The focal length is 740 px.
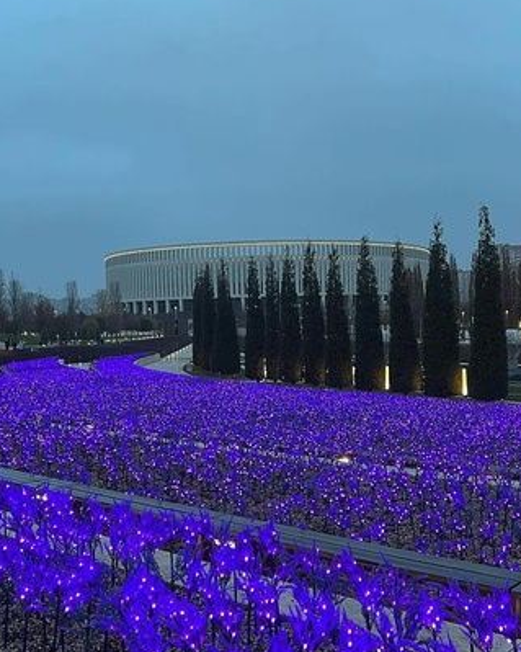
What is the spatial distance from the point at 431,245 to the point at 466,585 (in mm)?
25646

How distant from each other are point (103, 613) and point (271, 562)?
2.10 m

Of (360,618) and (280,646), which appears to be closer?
(280,646)

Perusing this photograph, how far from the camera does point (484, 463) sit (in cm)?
990

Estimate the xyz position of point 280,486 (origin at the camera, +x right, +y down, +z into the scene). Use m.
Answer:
(0.24, 2.00, 9.16)

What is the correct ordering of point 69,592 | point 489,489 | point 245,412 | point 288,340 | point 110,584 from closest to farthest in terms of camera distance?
point 69,592 < point 110,584 < point 489,489 < point 245,412 < point 288,340

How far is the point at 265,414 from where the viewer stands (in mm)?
16016

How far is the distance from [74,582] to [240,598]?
130cm

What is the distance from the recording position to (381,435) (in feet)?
41.1

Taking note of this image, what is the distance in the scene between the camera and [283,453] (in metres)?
10.8

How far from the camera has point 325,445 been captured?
1164 cm

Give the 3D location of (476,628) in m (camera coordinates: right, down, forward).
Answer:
(1.06, 1.49, 3.65)

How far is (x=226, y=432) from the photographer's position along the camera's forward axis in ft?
42.3

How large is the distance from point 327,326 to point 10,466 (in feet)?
78.2

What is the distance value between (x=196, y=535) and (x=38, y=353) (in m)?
45.4

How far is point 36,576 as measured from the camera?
4404 mm

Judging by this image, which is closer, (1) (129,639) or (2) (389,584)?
(1) (129,639)

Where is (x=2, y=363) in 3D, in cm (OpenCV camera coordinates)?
(-1477, 217, 4148)

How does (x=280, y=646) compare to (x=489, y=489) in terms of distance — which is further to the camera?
(x=489, y=489)

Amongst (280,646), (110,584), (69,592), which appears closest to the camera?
(280,646)

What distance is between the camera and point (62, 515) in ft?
19.3

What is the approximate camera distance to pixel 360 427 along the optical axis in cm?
1331

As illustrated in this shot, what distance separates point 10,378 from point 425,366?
1520 cm
